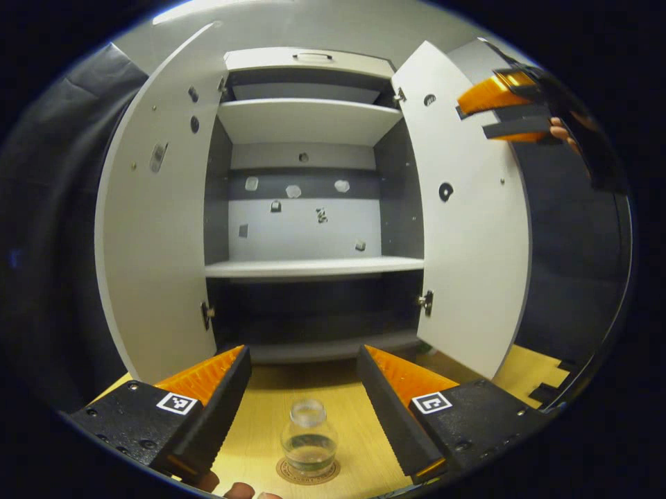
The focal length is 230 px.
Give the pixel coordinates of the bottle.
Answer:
(309,438)

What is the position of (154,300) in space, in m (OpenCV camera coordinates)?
(-0.212, 0.070, 0.196)

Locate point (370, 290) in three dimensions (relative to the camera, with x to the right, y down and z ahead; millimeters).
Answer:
(121, 144, 680)

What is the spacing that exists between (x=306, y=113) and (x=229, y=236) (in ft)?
1.46

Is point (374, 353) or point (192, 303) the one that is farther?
point (192, 303)

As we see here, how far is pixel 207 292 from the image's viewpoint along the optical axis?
0.38 metres

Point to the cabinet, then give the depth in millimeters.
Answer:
(305, 208), 636 millimeters

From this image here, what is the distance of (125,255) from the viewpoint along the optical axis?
0.15m

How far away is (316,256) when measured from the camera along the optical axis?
637 mm

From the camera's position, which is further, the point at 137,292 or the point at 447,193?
the point at 447,193

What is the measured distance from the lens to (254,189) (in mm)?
604

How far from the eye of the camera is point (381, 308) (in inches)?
26.36

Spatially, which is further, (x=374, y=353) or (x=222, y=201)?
(x=222, y=201)

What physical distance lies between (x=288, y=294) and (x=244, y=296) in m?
0.13

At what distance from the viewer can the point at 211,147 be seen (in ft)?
1.31

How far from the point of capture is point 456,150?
1.064ft

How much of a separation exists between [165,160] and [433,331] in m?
0.59

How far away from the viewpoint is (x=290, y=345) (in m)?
0.47

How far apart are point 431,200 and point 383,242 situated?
0.26 metres

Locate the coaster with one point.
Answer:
(309, 473)
